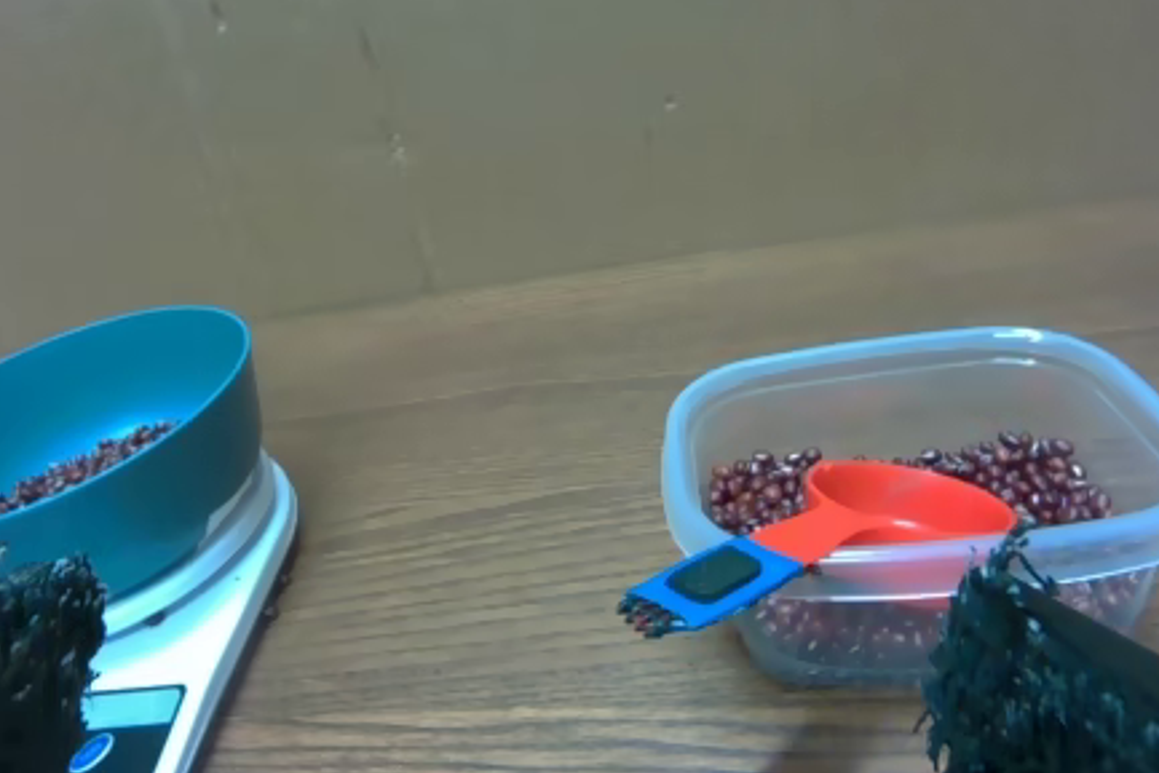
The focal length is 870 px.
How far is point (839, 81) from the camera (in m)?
0.562
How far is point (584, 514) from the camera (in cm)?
39.5
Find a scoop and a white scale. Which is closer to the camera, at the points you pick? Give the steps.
Scoop: at (884, 504), depth: about 28.1 cm
White scale: at (180, 627), depth: about 34.8 cm
Comparison: 28.1 < 34.8
Answer: scoop
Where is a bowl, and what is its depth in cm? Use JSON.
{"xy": [151, 365], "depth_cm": 44.5}
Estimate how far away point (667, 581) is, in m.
0.228
